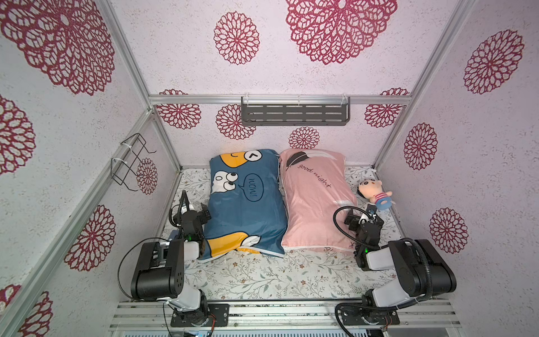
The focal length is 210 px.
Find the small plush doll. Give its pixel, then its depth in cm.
(370, 188), 103.8 cm
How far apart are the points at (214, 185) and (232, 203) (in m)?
0.158
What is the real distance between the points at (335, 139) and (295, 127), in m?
0.247
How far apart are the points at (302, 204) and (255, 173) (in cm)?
32.3
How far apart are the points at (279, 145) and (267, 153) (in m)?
0.081
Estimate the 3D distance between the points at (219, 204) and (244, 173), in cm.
21.9
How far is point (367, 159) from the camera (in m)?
1.254
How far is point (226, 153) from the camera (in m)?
1.204
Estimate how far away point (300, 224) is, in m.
0.846
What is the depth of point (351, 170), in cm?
122.7
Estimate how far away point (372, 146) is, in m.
1.196
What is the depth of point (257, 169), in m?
1.110
